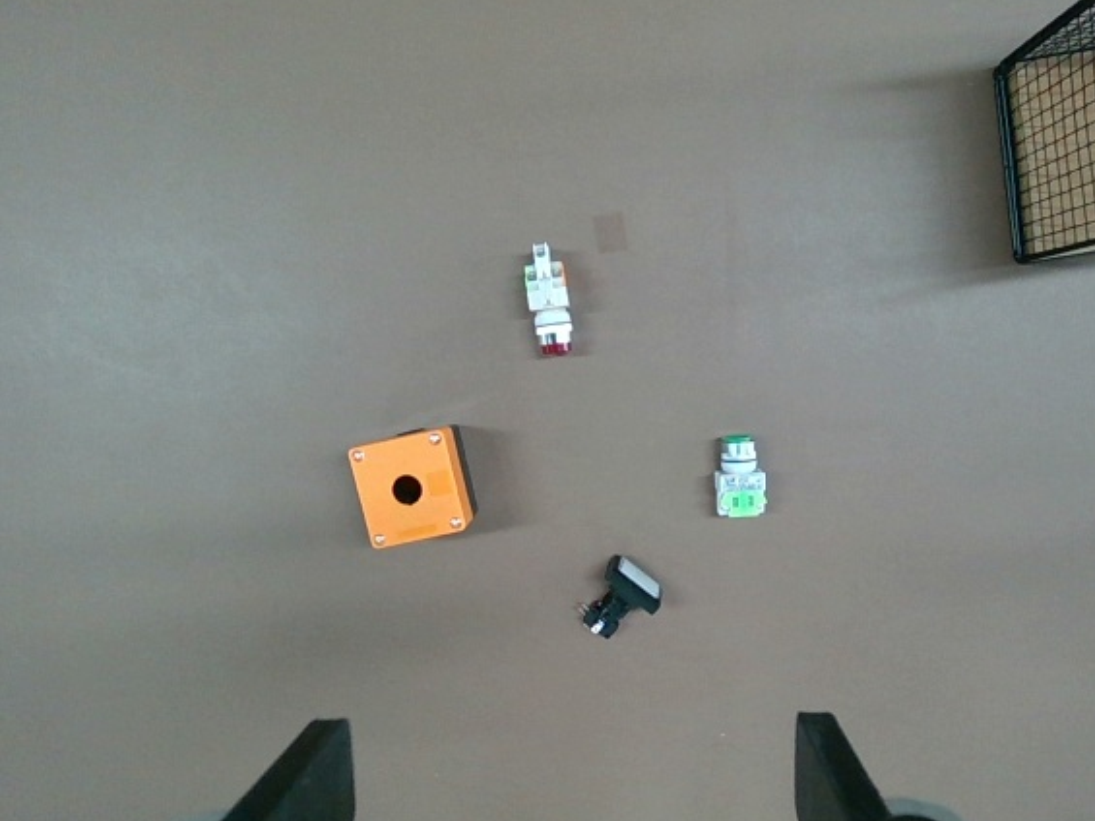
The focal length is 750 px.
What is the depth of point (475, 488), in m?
0.614
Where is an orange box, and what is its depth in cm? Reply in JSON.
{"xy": [415, 490], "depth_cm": 55.6}
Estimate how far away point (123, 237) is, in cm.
58.0
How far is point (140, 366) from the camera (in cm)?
59.1
